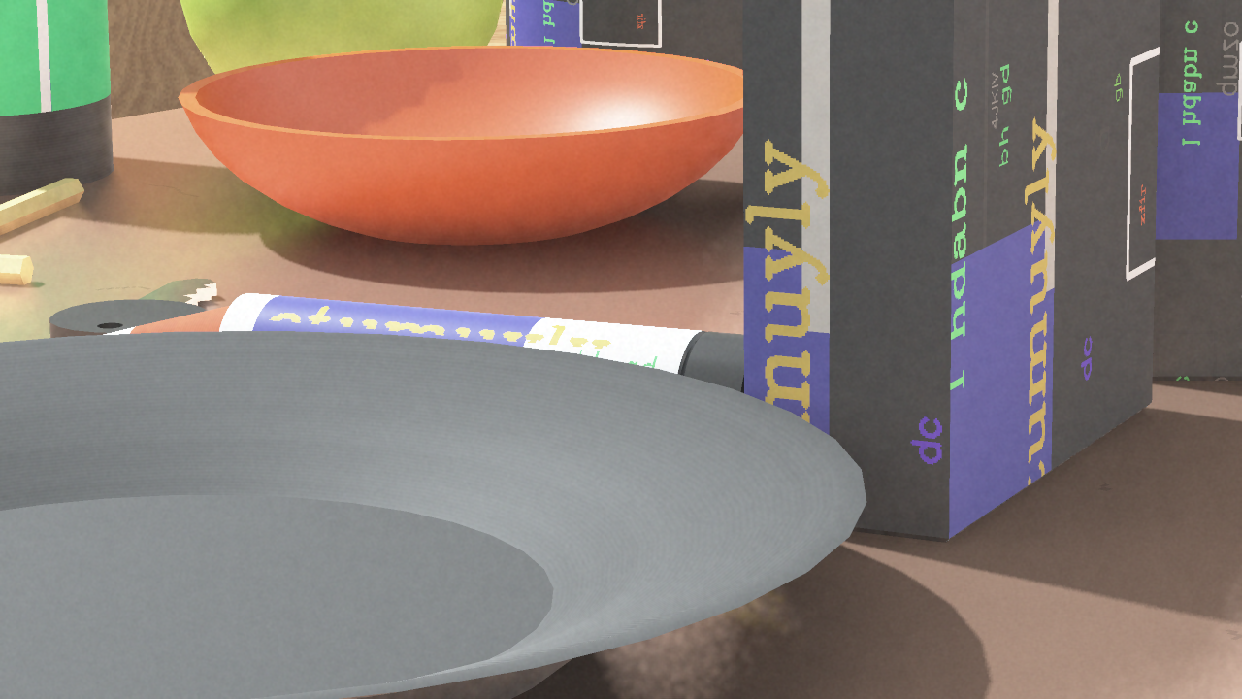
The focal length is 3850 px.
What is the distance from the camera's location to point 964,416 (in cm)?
48.1

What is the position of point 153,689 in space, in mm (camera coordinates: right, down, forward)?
(-50, 37, 414)

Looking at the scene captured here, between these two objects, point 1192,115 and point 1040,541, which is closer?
point 1040,541

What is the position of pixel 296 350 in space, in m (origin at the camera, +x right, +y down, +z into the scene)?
(-0.044, 0.000, 0.517)

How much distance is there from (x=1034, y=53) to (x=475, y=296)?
0.516 feet

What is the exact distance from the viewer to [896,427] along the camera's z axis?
0.480 metres

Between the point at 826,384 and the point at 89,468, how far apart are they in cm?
9.5

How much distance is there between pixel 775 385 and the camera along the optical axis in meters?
0.487

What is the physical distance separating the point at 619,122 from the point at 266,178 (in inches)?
3.42

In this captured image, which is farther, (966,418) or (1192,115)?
(1192,115)

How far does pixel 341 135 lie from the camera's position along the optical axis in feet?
2.097

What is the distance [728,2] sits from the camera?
796mm

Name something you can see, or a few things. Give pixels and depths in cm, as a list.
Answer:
- bowl (471, 170): 63.8 cm

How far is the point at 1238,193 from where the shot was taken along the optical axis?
1.827 feet

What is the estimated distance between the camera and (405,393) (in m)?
0.506

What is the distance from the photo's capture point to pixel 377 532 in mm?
474

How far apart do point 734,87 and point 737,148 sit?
0.062m

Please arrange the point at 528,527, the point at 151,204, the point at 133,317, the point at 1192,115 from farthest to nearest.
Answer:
the point at 151,204
the point at 133,317
the point at 1192,115
the point at 528,527
